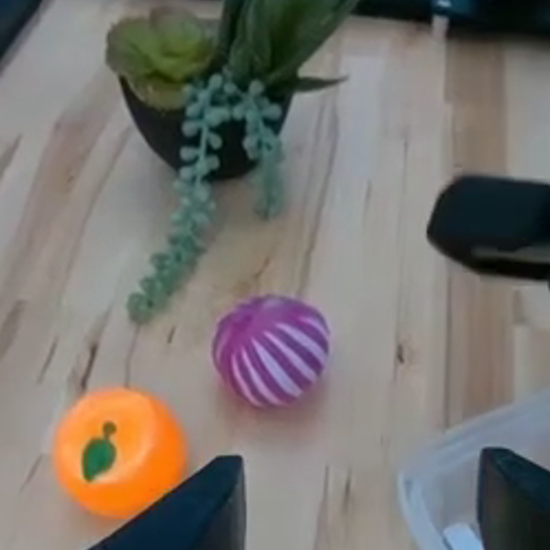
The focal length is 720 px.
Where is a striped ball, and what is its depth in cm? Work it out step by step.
Location: (273, 331)
Opposite edges: (214, 350), (328, 350)
Span in pixels = 328 − 214 = 114 px
Physical span ≈ 5.2 cm
Depth = focal length × physical span ÷ span in pixels = 720 × 5.2 ÷ 114 = 32.8 cm
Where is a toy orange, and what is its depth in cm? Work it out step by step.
Location: (117, 441)
Opposite edges: (64, 488), (170, 413)
Span in pixels = √((170 − 64)² + (488 − 413)²) = 130 px
Physical span ≈ 5.0 cm
Depth = focal length × physical span ÷ span in pixels = 720 × 5.0 ÷ 130 = 27.7 cm
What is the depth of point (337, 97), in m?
0.496
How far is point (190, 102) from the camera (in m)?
0.384
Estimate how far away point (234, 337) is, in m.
0.321
